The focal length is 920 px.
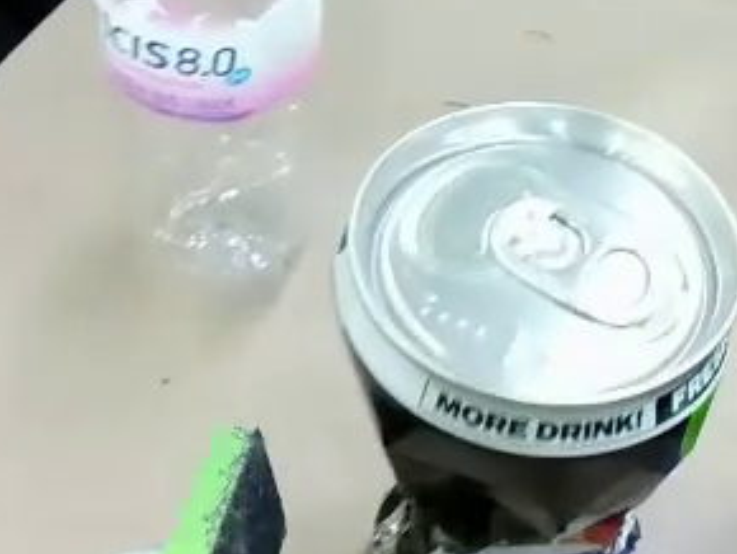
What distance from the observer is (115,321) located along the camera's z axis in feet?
0.863

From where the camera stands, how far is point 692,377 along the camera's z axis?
0.110m

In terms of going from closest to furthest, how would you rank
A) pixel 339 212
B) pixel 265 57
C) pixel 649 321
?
pixel 649 321 → pixel 265 57 → pixel 339 212

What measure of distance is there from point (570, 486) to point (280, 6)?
12.5 cm

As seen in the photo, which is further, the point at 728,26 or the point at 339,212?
the point at 728,26

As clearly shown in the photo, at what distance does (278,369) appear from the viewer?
0.842ft

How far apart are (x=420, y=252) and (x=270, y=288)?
0.158m

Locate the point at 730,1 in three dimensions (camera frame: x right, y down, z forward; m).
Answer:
(0.164, -0.121, 0.379)

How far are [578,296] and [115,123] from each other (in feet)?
0.776

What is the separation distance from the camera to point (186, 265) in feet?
0.874

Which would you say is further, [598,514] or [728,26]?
[728,26]

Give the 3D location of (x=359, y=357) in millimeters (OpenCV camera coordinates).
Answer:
(-1, 10, 118)

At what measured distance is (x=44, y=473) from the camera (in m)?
0.232

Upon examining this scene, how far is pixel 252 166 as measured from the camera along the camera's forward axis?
0.230 metres

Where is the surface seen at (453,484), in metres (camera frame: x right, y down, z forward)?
(0.012, 0.028, 0.124)

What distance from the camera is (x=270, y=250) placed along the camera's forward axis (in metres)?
0.266

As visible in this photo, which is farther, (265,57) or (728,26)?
(728,26)

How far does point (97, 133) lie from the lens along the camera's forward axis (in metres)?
0.310

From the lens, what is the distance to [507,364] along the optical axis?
4.28 inches

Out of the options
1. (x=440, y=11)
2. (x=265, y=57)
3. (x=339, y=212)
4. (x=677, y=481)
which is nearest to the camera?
(x=265, y=57)

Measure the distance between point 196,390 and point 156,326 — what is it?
2.5 centimetres

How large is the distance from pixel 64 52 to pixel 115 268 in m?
0.111
